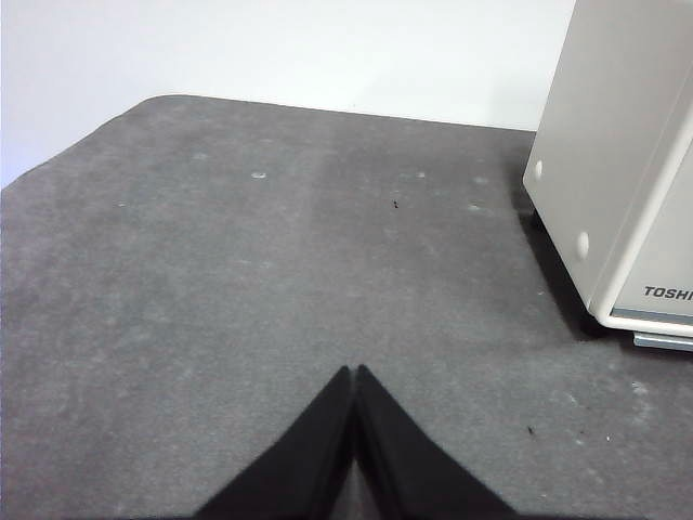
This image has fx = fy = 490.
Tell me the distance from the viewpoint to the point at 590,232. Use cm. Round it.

31

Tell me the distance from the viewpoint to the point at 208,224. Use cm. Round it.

41

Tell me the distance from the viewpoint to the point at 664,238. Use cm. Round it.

26

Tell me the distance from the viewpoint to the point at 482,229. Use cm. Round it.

45

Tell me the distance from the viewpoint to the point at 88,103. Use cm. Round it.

70

